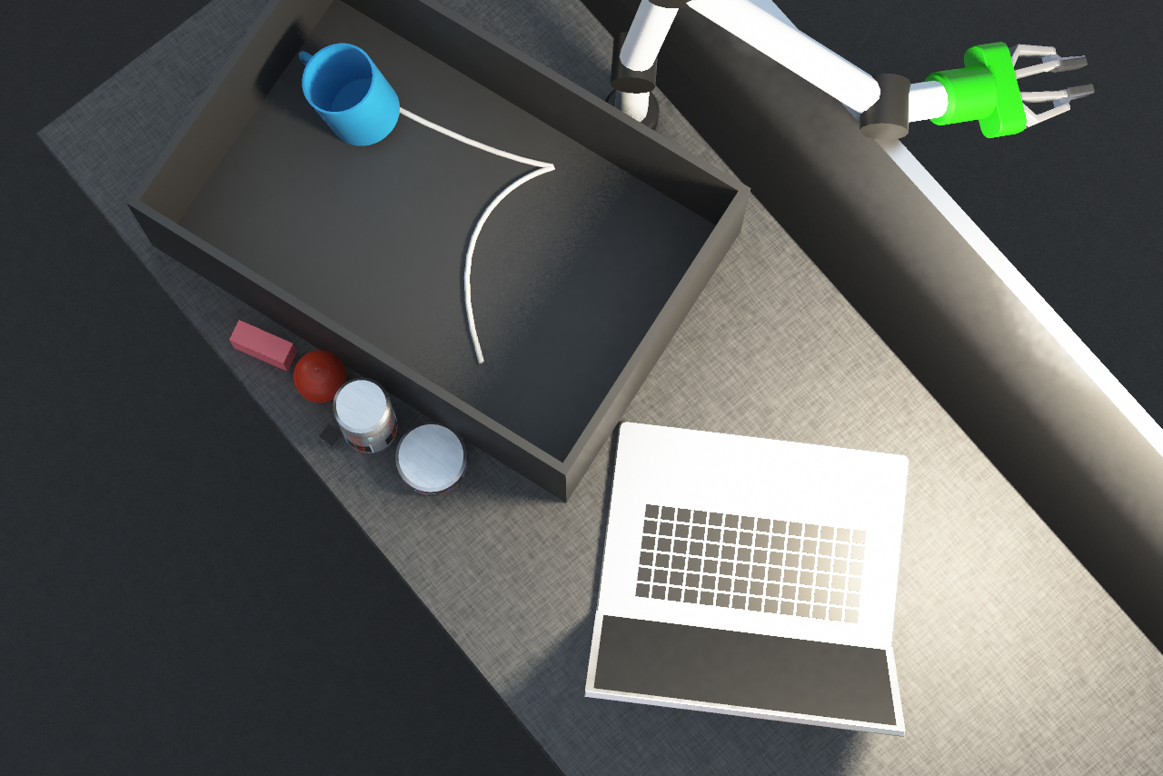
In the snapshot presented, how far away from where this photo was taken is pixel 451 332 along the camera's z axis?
2819 mm

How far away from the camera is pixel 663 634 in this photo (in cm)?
268.8

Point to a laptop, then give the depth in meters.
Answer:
[751,579], 2.742 meters

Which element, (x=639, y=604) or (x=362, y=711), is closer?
(x=639, y=604)

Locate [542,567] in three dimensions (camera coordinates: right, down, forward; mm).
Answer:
(-46, 213, 2757)

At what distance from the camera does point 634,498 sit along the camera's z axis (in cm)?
276.4

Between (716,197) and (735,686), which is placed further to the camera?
(716,197)

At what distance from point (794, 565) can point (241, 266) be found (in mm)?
735

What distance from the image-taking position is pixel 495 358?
281.2cm

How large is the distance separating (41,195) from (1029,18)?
5.310 ft

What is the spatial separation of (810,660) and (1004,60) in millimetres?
711

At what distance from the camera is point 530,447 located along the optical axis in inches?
103.00

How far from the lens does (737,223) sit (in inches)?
109.02

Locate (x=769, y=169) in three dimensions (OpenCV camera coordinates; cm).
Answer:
(23.6, -27.5, 292.2)

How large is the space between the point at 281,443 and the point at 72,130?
85.4 centimetres

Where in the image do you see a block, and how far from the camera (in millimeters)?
[330,435], 2783 millimeters

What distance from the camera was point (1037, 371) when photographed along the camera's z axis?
2.590 m

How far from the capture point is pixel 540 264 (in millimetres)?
2839

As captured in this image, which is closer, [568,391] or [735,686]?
[735,686]
